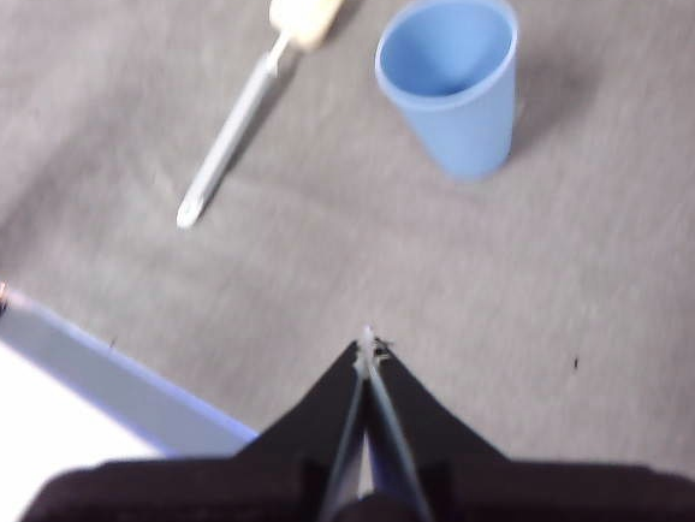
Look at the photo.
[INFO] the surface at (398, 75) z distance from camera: 34.7 centimetres
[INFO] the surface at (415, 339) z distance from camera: 36.5 centimetres
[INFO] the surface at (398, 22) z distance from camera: 33.4 centimetres
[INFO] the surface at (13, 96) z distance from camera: 63.7 centimetres
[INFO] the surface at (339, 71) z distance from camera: 48.2 centimetres
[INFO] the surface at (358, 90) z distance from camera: 46.6 centimetres
